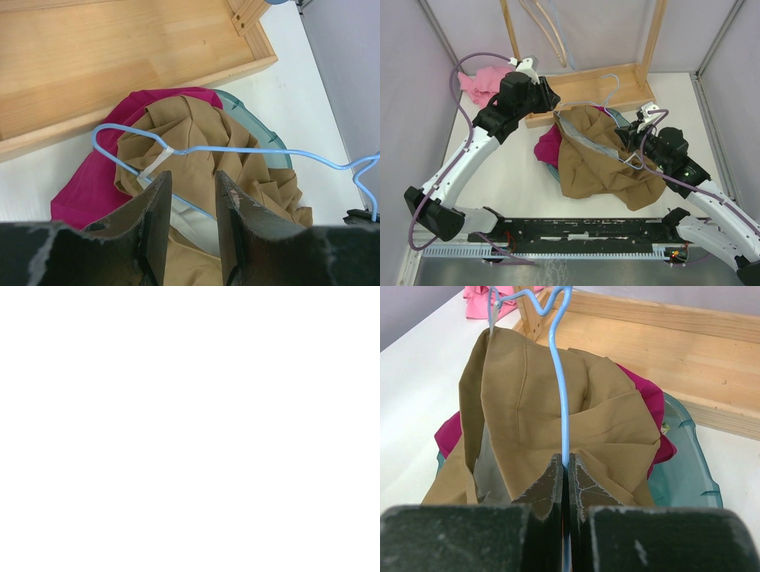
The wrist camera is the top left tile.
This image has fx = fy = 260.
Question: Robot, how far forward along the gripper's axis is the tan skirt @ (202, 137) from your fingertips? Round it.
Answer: about 14 cm

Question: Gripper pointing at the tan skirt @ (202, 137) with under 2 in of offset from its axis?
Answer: no

